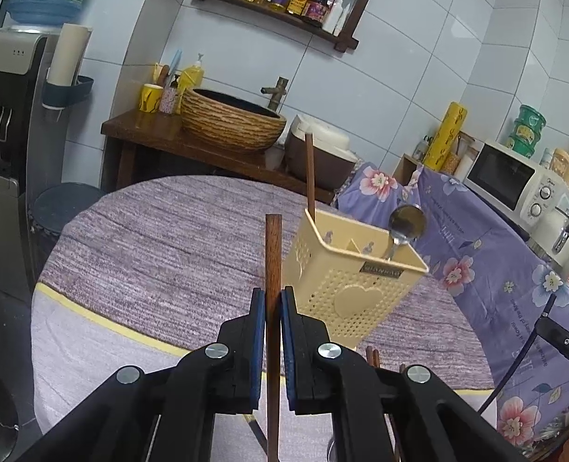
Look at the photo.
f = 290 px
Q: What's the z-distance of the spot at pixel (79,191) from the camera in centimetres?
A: 78.5 centimetres
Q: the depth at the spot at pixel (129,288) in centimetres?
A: 29.4 centimetres
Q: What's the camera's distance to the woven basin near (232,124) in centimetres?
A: 81.0 centimetres
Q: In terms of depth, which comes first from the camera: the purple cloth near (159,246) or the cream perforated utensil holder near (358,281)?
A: The cream perforated utensil holder
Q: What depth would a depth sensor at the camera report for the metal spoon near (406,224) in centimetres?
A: 30.8 centimetres
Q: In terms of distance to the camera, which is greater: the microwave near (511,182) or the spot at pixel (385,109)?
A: The spot at pixel (385,109)
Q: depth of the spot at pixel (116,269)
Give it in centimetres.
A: 30.4 centimetres
